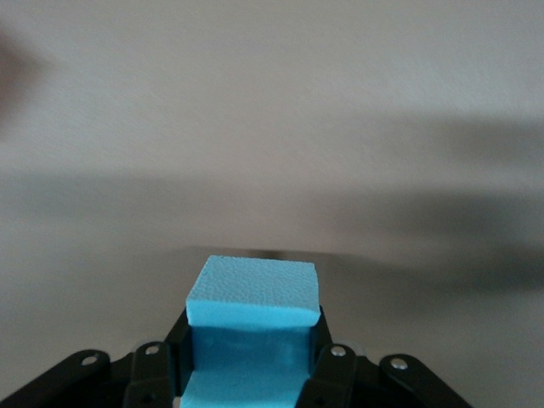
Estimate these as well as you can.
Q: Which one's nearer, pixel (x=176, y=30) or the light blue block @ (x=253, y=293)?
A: light blue block @ (x=253, y=293)
